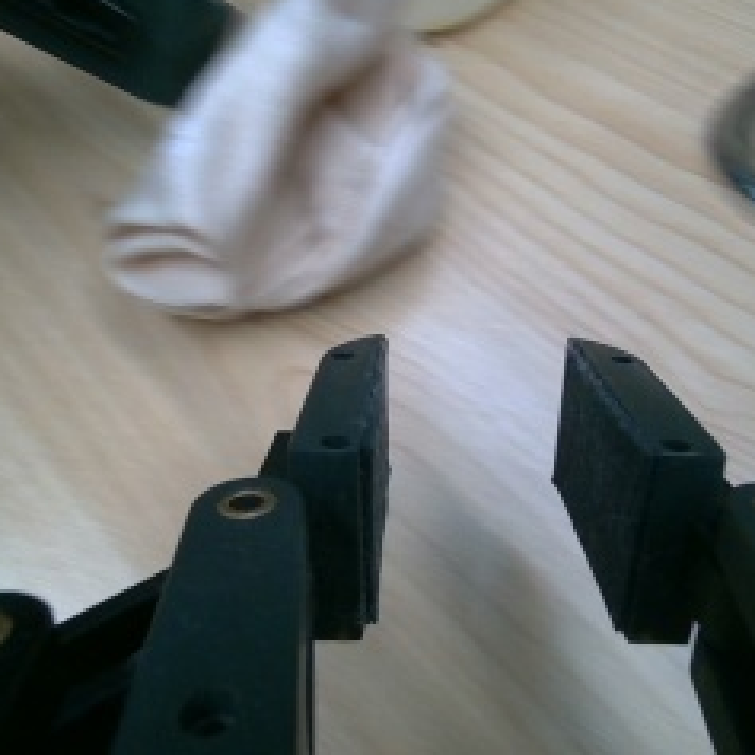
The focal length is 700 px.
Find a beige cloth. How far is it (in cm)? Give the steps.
Pixel: (288, 192)
Endpoints: (172, 310), (412, 43)
Apparent size = √((412 - 172)² + (310 - 43)²) = 359 px
Physical size ≈ 8.3 cm
Distance = focal length × physical size / apparent size = 700 × 8.3 / 359 = 16.2 cm
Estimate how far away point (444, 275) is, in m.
0.160
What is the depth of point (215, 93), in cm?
14.3
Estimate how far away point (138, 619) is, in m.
0.065
